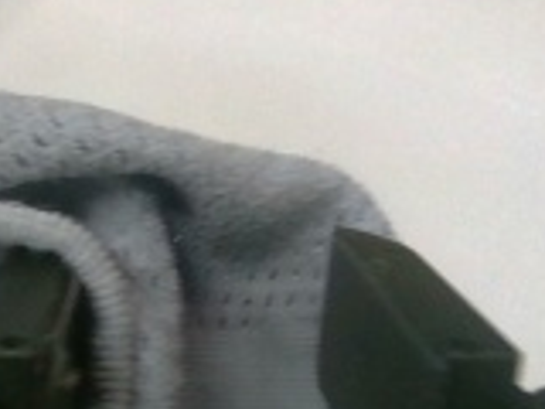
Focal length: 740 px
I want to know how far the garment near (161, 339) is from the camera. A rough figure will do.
10 cm
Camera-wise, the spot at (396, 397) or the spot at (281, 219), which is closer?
the spot at (396, 397)
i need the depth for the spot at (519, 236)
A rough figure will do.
28 cm
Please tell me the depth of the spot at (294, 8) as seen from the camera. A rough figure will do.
38 cm
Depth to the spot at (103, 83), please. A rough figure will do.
35 cm
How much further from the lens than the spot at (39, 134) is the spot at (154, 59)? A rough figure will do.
26 cm
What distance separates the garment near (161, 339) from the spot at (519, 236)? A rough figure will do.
21 cm
